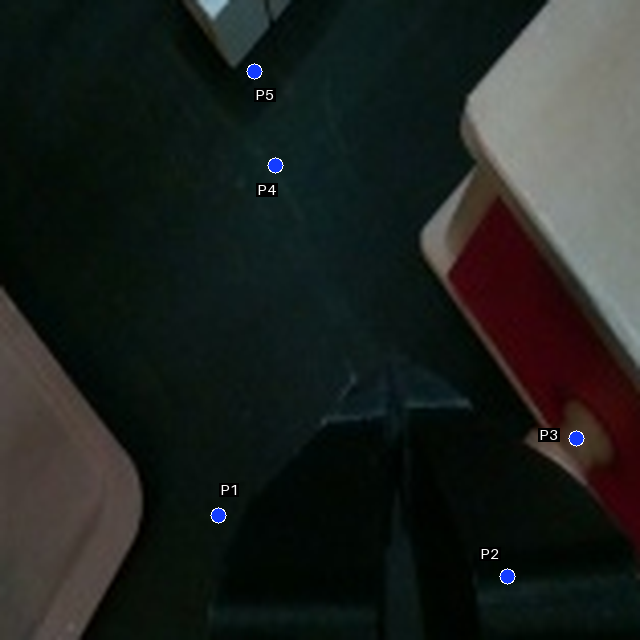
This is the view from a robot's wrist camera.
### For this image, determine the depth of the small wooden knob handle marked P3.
18.9 cm.

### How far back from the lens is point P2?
7.2 cm.

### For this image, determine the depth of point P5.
28.2 cm.

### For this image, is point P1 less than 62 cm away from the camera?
Yep.

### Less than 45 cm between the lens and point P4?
Yep.

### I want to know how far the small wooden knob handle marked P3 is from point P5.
17.8 cm.

